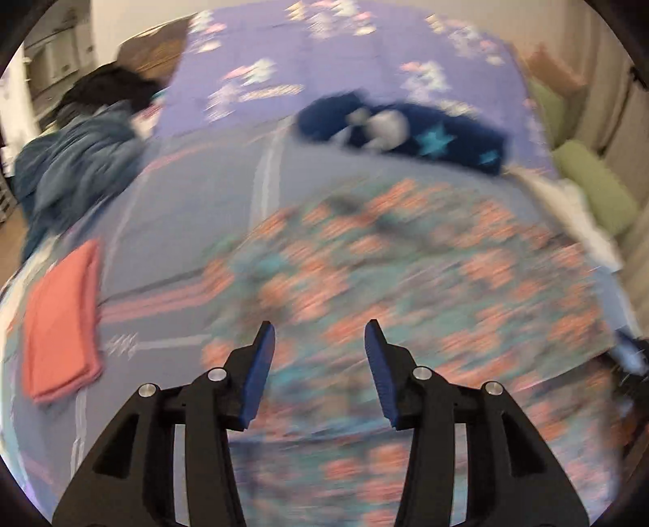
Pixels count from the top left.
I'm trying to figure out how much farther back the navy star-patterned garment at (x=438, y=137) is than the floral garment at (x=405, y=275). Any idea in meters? Approximately 0.124 m
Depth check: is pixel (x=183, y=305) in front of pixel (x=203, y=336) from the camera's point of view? No
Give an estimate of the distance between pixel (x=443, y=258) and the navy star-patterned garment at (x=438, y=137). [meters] Approximately 0.235 m
